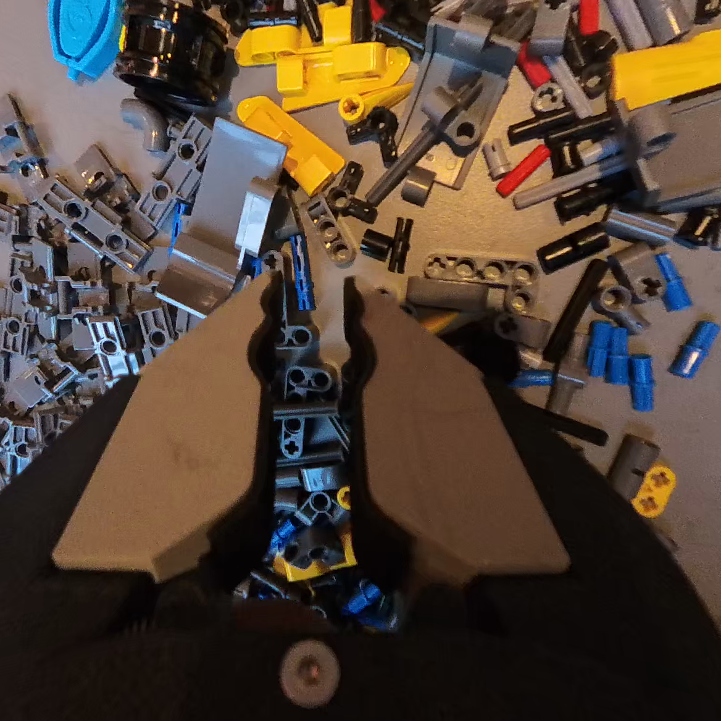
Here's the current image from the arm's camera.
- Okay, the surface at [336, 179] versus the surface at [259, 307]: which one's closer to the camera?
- The surface at [259, 307].
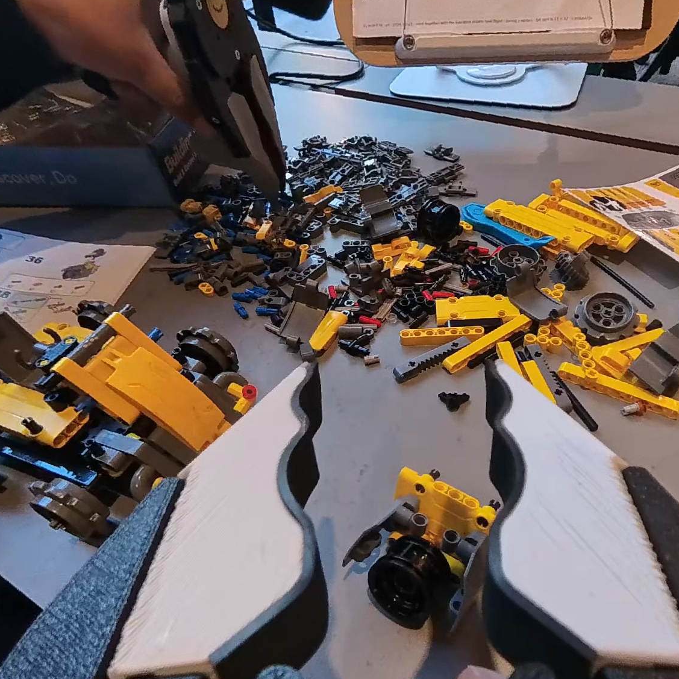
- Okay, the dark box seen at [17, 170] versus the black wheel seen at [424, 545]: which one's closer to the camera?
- The black wheel.
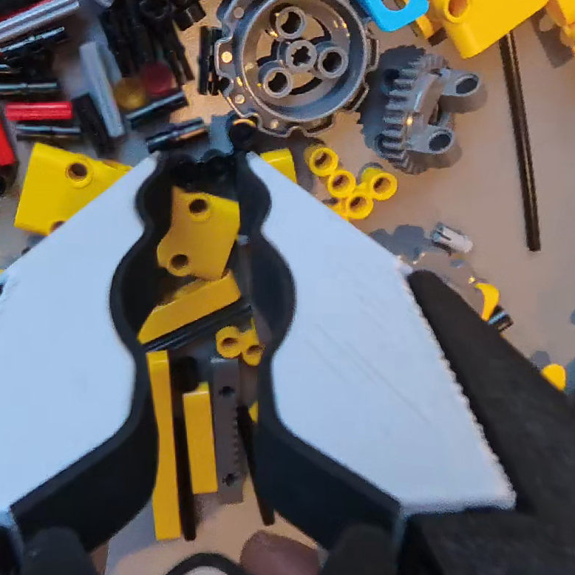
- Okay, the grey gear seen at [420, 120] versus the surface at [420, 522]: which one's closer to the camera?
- The surface at [420, 522].
